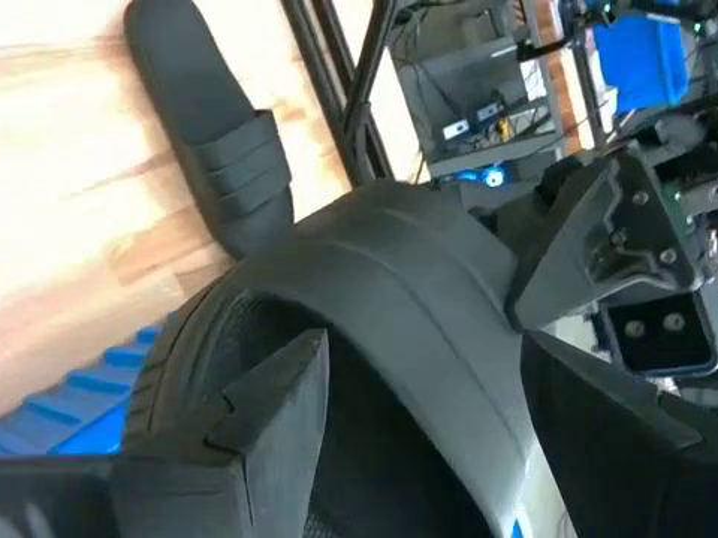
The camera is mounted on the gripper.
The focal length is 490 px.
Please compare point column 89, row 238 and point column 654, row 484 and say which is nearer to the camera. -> Point column 654, row 484
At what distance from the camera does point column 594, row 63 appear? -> Approx. 149.9 centimetres
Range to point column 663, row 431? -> Approx. 5.9 centimetres
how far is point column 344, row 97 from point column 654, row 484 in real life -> Approx. 61.9 centimetres
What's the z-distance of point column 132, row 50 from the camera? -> Approx. 43.5 centimetres
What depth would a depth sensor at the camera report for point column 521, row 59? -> Approx. 134.5 centimetres
